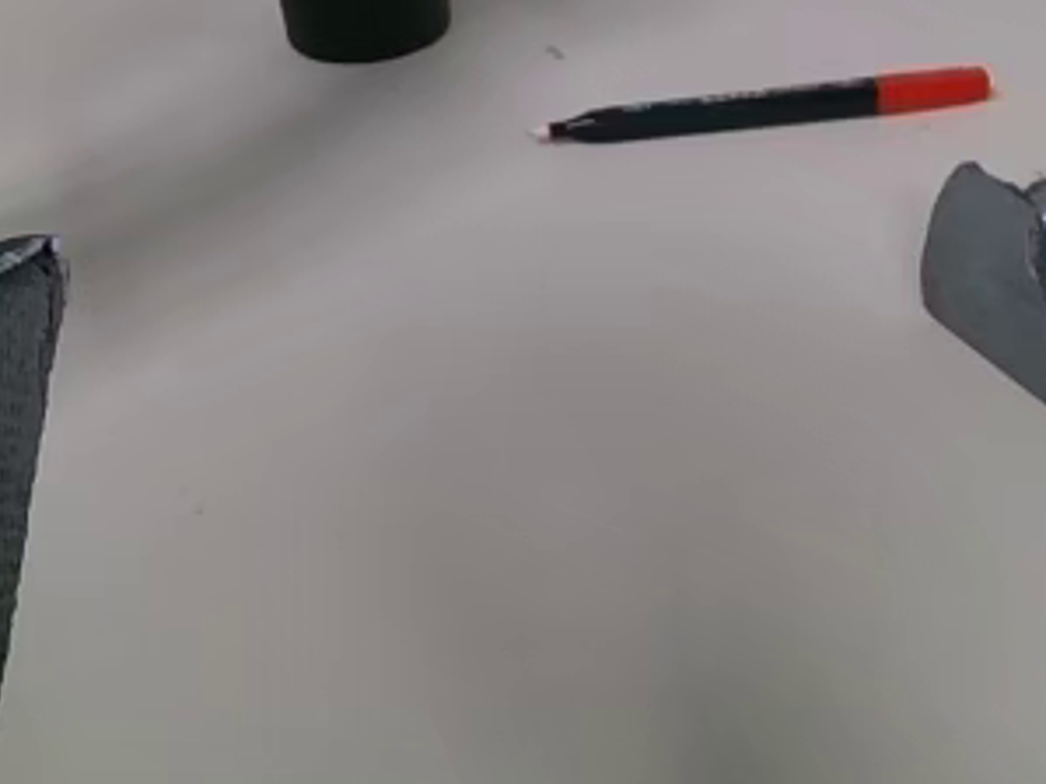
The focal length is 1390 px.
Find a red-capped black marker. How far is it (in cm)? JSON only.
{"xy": [942, 89], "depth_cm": 40.0}
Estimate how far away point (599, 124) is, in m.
0.408
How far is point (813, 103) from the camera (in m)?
0.403
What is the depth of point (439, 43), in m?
0.484
